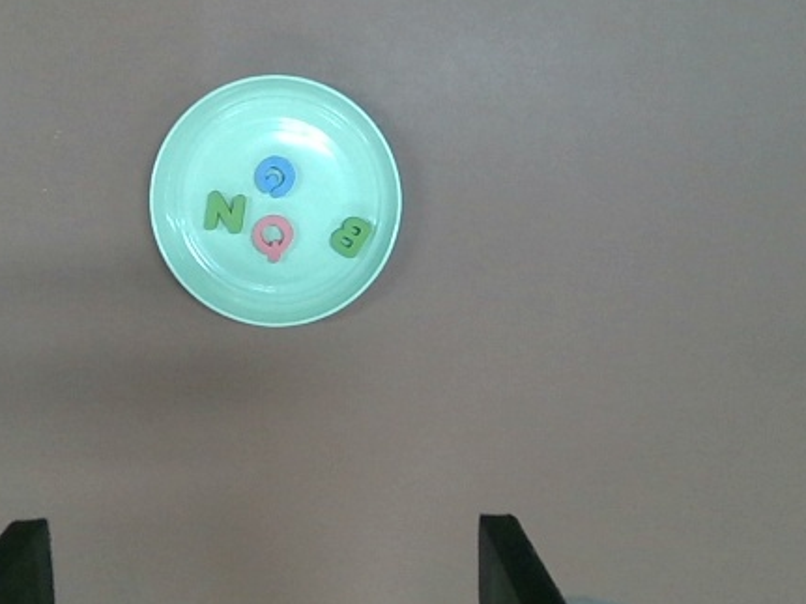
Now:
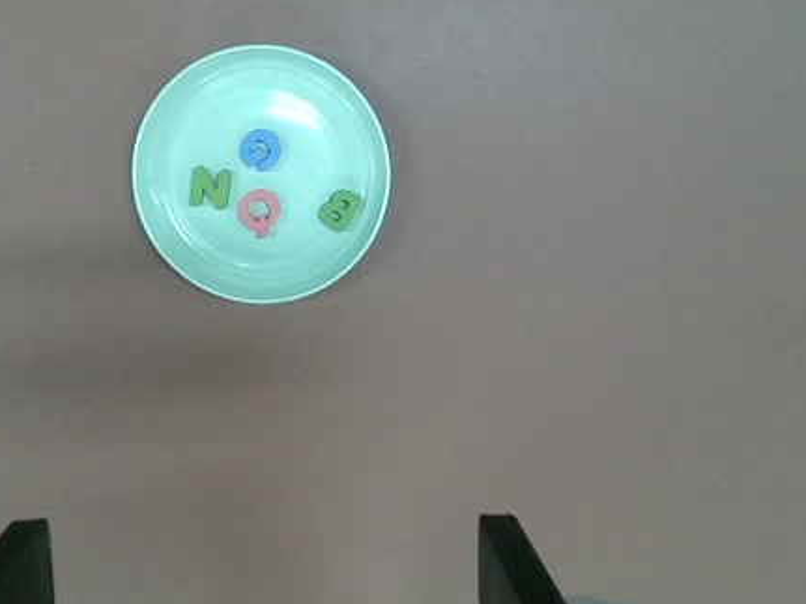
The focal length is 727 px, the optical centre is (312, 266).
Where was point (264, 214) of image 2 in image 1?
[277, 238]
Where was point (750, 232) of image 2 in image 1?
[751, 266]
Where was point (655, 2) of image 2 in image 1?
[659, 42]
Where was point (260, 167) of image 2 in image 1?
[274, 193]
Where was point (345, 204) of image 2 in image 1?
[356, 231]
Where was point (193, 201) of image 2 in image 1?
[208, 224]
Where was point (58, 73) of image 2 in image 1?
[80, 98]
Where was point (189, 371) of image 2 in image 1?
[199, 391]
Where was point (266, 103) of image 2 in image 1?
[281, 131]
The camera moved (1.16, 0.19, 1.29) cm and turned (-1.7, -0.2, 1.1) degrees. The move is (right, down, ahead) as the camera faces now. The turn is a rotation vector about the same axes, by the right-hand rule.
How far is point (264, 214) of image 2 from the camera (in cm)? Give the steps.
Same point in image 1: (277, 238)
Lens distortion: small
With the camera's turn undone = (277, 238) rotated by (1.7, 0.2, -1.1) degrees = (279, 217)
Disparity in x = 279 - 264 = 15 px
Pixels from centre = 279 - 312 = -33 px
Depth = (focal length × move right - pixels from centre × move ahead) / disparity = (727 × 1.16 - (-33) × 1.29) / 15 = (843.32 - (-42.57)) / 15 = 885.89 / 15 = 59.1 cm
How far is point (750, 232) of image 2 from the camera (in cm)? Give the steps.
Same point in image 1: (751, 266)
Lens distortion: small
With the camera's turn undone = (751, 266) rotated by (1.7, 0.2, -1.1) degrees = (754, 236)
Disparity in x = 754 - 750 = 4 px, too small to triangulate
Depth ≈ 58.7 cm
